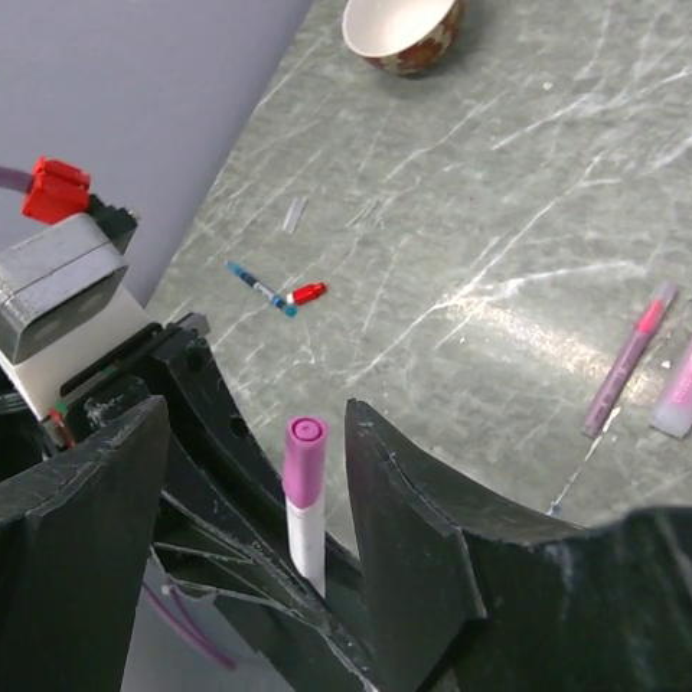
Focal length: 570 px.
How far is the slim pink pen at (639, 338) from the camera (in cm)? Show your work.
True span ≈ 12.0 cm
Opposite edges: (585, 435), (671, 282)
Apparent span = √((671 - 585)² + (435 - 282)²) = 176 px
Distance = focal length · true span / apparent span = 570 · 12.0 / 176 = 38.9 cm
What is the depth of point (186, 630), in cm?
55.7
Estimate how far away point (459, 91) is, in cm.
53.2
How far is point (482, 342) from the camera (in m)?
0.464
